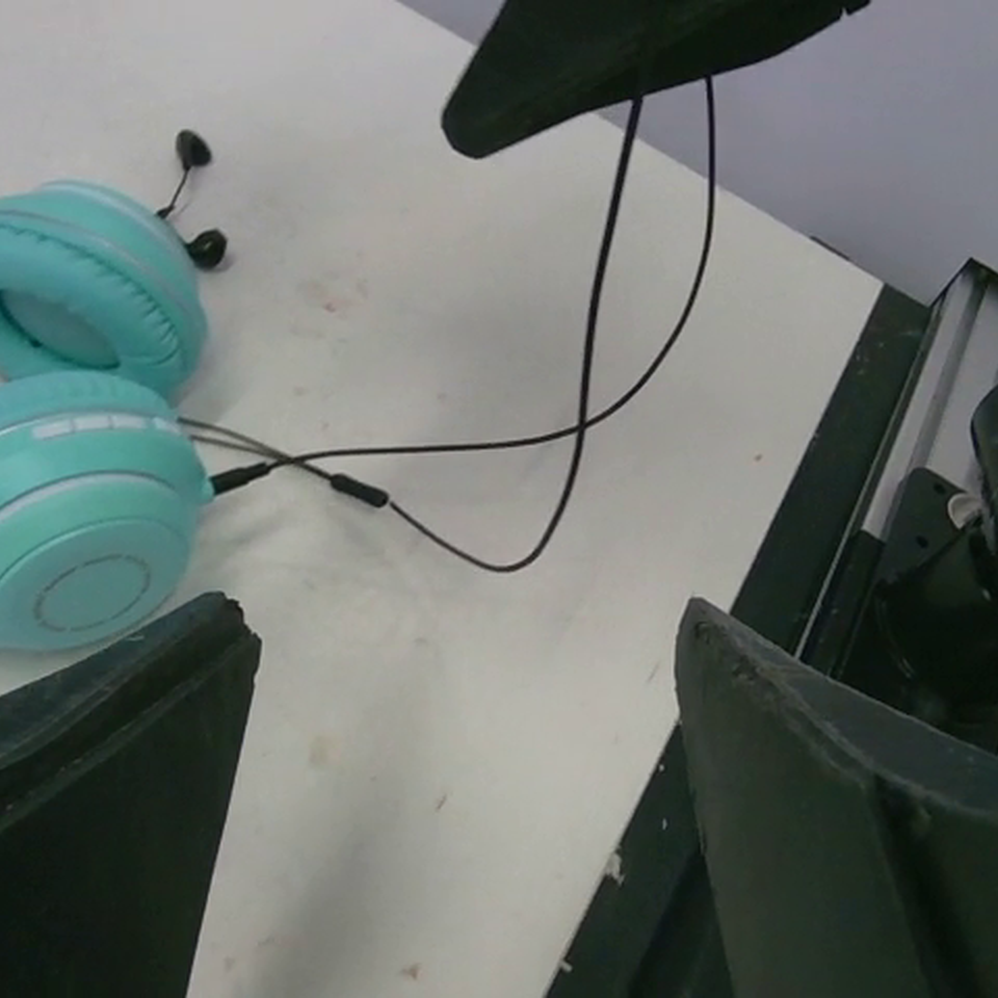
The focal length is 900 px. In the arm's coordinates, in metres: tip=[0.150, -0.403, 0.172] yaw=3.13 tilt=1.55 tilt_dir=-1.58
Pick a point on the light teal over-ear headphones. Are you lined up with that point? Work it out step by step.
Light teal over-ear headphones: pixel (46, 489)
Spot straight below the gripper: (326, 876)
Error right in the picture ≈ -0.093 m
Error up in the picture ≈ 0.069 m
Picture right, in the arm's axes = (cos(yaw), sin(yaw)) = (cos(3.13), sin(3.13)) = (-1.000, 0.012)
Picture up, in the arm's axes = (-sin(yaw), cos(yaw)) = (-0.012, -1.000)
Move = error right × picture right + error up × picture up = -0.093 × (-1.000, 0.012) + 0.069 × (-0.012, -1.000) = (0.092, -0.070) m
Goal = tip + move = (0.150, -0.403) + (0.092, -0.070) = (0.242, -0.473) m
Length of the move = √(0.092² + (-0.070)²) = 0.116 m
Lined up (within 0.02 m)? 0.116 ≥ 0.02, so no
